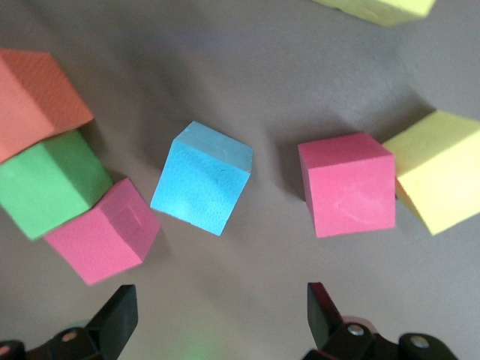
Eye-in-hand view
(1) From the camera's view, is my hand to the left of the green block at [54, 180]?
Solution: nope
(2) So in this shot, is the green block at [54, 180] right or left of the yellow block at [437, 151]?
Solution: left
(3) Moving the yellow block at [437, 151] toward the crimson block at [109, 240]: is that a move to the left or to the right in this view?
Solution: left
